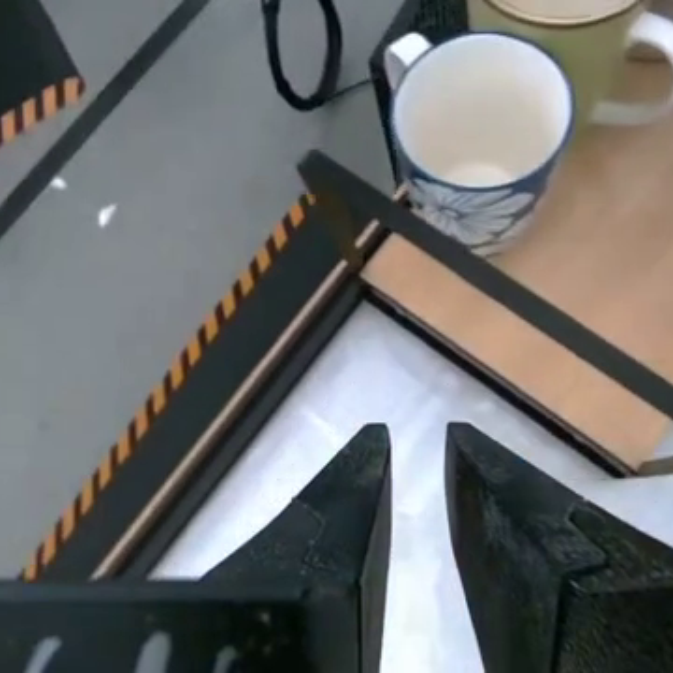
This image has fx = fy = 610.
Operator: In which horizontal direction must the blue-flowered mug at [485, 94] be translated to be centred in the frame?
[a] right
[b] left
Robot: [b]
Operator: In what sideways direction, relative to this photo, does the cream mug at [587, 30] have to be moved to line up with the gripper?
[a] right
[b] left
Robot: [b]
